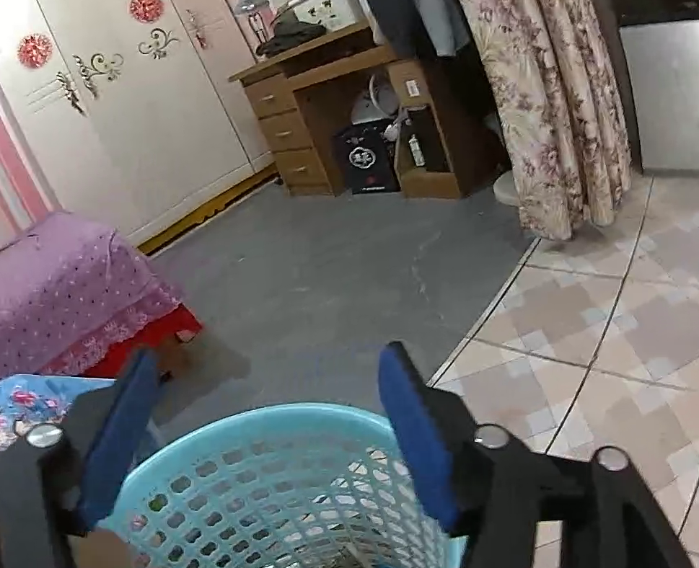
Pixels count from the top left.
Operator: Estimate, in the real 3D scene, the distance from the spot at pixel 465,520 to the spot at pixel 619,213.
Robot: 1.363 m or so.
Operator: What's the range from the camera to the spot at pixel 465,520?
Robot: Roughly 0.074 m.
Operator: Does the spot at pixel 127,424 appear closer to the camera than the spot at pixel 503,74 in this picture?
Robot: Yes
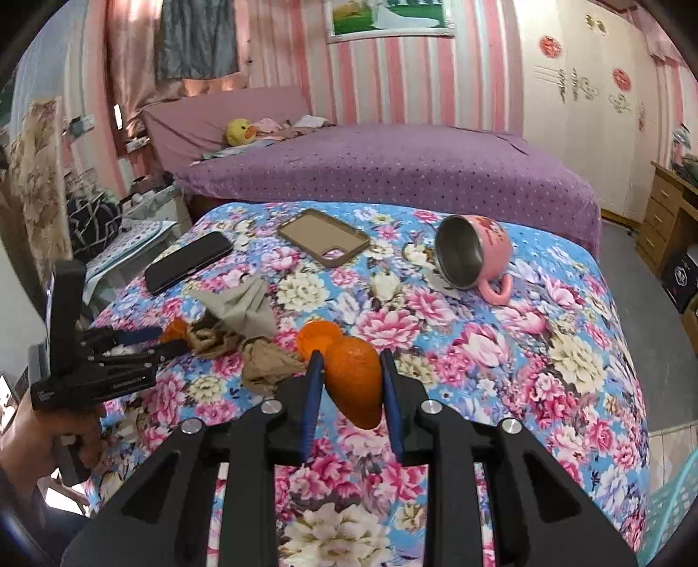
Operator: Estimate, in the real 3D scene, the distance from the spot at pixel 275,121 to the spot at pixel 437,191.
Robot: 1.992 m or so.
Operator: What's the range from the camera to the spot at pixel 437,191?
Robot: Roughly 0.850 m.
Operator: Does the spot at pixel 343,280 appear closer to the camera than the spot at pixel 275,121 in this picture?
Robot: Yes
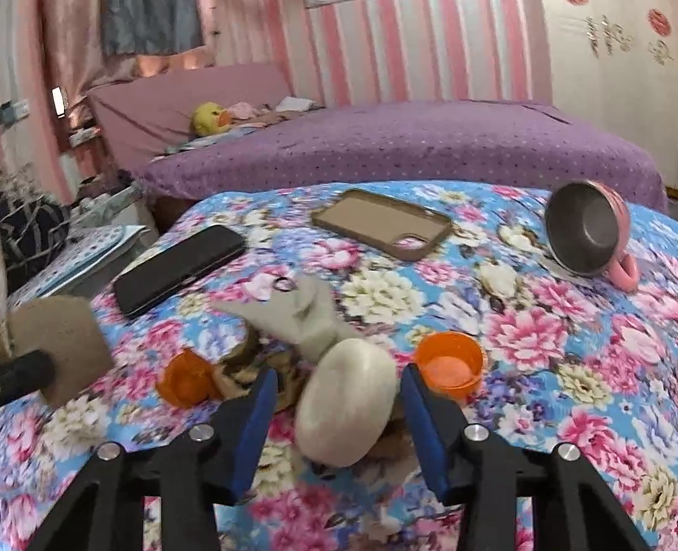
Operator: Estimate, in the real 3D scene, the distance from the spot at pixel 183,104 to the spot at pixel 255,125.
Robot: 0.478 m or so.
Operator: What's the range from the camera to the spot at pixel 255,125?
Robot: Roughly 1.782 m.
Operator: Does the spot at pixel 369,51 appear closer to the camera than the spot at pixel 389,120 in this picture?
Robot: No
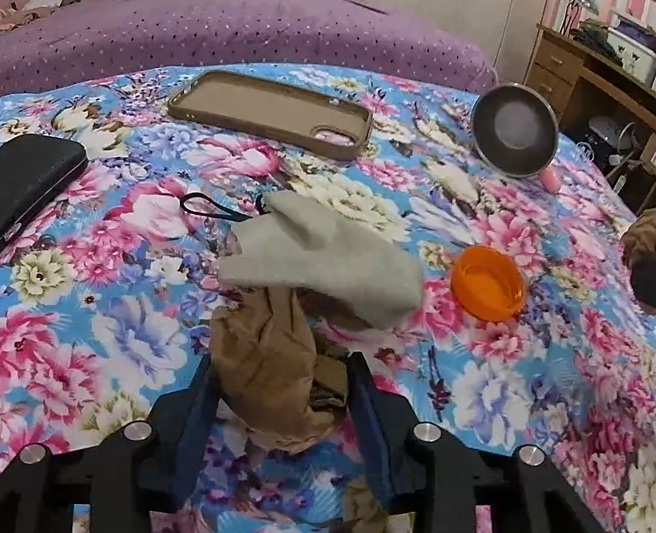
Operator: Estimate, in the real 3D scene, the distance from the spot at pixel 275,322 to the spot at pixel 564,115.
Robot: 2.282 m or so.
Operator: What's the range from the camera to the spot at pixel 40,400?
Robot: Roughly 0.093 m.
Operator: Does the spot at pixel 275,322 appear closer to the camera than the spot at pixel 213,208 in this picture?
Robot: Yes
